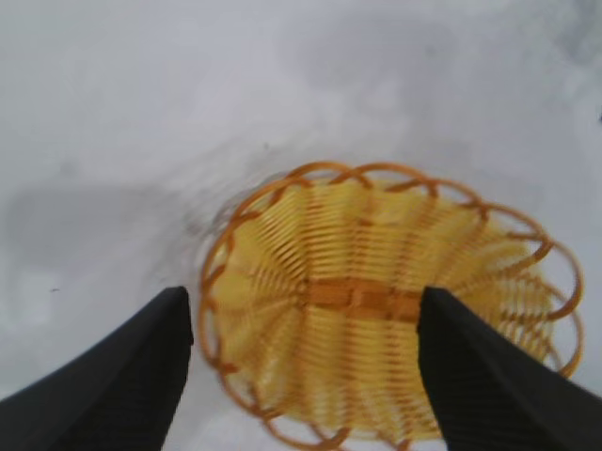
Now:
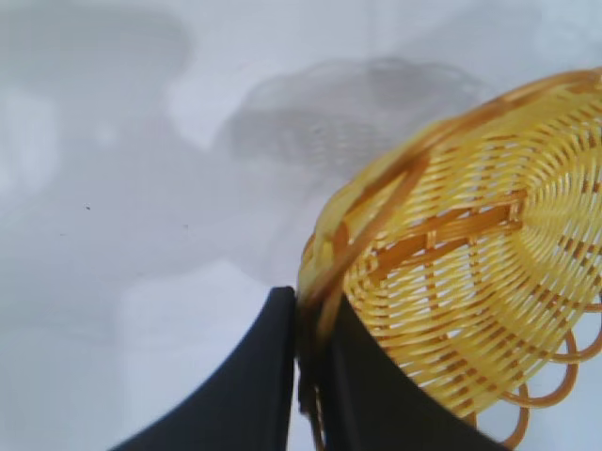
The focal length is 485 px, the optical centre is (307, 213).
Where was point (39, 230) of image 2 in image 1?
[22, 322]
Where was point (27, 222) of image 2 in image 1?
[7, 317]
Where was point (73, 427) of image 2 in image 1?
out of view
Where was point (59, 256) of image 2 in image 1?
[49, 344]
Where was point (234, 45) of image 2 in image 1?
[168, 77]
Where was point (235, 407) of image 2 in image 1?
on the gripper
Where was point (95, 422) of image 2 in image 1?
out of view
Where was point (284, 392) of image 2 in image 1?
on the gripper
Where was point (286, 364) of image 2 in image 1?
on the gripper
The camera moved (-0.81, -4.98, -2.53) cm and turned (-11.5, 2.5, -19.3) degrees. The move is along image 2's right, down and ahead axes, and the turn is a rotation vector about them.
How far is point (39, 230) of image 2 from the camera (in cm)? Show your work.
Same point in image 1: (22, 322)
Lens distortion: small
Without the rotation = (22, 322) rotated by (11.5, -2.5, 19.3) degrees = (-10, 121)
Disparity in y = 121 - 230 = -109 px
Pixels from centre = 121 - 213 = -92 px
Depth = (focal length · move down - pixels from centre · move ahead) / disparity = (485 · (-4.98) - (-92) · (-2.53)) / (-109) = (-2415.3 - 232.76) / (-109) = -2648.06 / (-109) = 24.3 cm
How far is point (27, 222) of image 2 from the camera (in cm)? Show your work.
Same point in image 1: (7, 317)
Lens distortion: small
Without the rotation = (7, 317) rotated by (11.5, -2.5, 19.3) degrees = (-24, 111)
Disparity in y = 111 - 222 = -111 px
Pixels from centre = 111 - 213 = -102 px
Depth = (focal length · move down - pixels from centre · move ahead) / disparity = (485 · (-4.98) - (-102) · (-2.53)) / (-111) = (-2415.3 - 258.06) / (-111) = -2673.36 / (-111) = 24.1 cm
